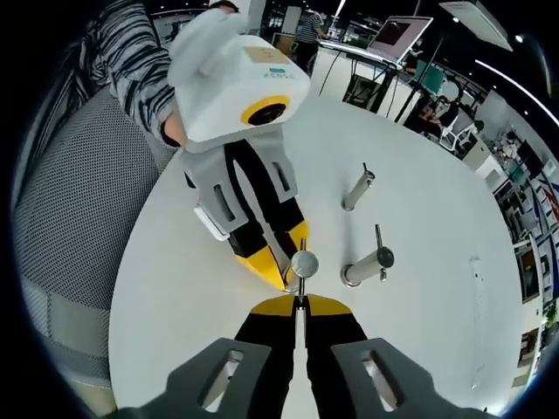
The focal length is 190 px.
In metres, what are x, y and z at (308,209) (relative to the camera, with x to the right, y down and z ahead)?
(0.021, -0.006, 0.227)

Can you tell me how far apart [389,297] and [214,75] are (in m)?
0.250

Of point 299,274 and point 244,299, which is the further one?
point 244,299

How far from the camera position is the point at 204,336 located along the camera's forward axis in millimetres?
131

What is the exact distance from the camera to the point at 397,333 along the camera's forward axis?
0.513ft

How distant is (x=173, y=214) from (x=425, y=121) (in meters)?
2.380

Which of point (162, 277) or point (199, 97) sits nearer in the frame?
point (199, 97)

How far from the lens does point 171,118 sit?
95 mm

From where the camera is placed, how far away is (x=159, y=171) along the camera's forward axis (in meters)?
0.237

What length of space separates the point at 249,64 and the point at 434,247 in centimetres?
32.9

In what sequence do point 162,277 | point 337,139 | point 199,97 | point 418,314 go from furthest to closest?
point 337,139, point 418,314, point 162,277, point 199,97

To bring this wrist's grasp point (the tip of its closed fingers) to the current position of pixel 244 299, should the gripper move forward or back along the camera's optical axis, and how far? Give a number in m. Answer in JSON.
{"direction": "forward", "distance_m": 0.033}

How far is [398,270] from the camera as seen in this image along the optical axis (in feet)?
0.664

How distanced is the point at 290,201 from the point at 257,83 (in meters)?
0.101

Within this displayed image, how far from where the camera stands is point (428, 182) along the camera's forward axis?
0.327m

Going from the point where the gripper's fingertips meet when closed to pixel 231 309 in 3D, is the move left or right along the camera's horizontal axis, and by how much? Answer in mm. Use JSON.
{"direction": "left", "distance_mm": 61}

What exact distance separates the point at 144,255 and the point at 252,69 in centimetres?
20.7

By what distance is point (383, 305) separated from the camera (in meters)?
0.175

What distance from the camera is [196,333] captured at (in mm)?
130

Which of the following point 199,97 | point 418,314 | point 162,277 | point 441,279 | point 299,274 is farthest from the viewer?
point 441,279

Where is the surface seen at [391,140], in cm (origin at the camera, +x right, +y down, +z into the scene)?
(24.6, -17.9, 38.3)

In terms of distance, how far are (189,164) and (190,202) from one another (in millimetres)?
115

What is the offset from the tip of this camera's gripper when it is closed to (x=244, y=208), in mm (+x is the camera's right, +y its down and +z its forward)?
(-37, -66, 3)

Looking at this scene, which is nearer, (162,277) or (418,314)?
(162,277)

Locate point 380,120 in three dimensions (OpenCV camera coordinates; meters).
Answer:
(0.256, -0.270, 0.441)

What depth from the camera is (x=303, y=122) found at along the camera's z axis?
33.8cm

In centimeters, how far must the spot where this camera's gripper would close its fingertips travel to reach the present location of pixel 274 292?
4.9
